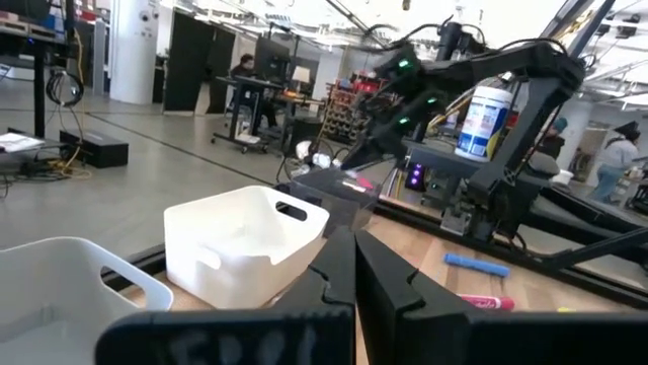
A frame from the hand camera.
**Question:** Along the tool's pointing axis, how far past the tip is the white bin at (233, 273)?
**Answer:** Approximately 0.171 meters.

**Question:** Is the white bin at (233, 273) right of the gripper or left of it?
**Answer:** Left.

